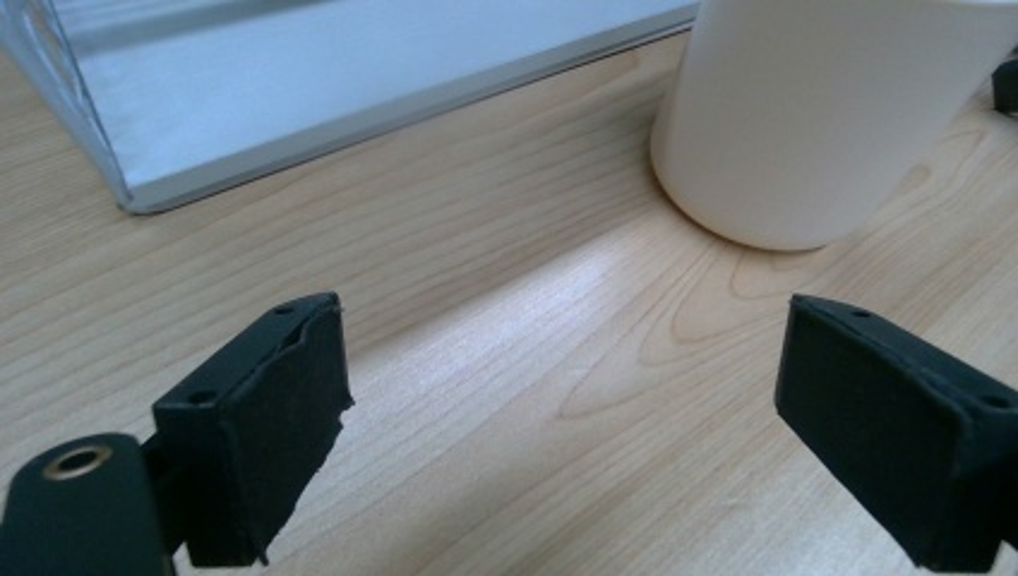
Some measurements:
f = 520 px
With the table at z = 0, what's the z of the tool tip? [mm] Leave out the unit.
43
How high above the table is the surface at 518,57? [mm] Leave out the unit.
15
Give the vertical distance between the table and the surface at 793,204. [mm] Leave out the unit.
27
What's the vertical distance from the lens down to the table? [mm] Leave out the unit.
140
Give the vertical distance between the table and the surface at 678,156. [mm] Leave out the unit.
21
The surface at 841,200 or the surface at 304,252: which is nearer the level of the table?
surface at 304,252
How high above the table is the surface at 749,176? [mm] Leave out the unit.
31
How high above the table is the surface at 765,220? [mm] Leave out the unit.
18
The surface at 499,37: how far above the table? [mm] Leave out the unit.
15
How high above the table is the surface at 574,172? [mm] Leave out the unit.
0
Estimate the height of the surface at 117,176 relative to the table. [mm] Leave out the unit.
17
